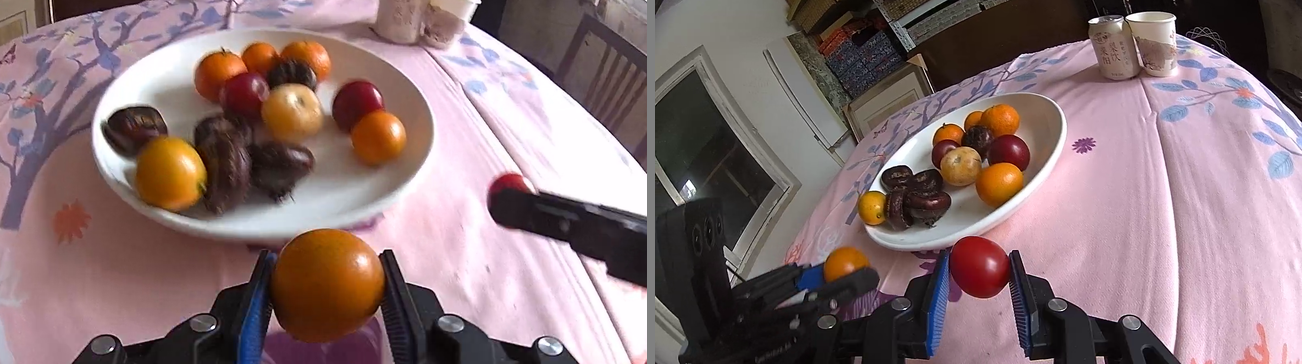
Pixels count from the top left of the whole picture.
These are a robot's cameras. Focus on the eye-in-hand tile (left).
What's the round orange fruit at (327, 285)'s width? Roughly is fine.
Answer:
4 cm
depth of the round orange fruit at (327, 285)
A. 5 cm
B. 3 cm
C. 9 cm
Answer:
C
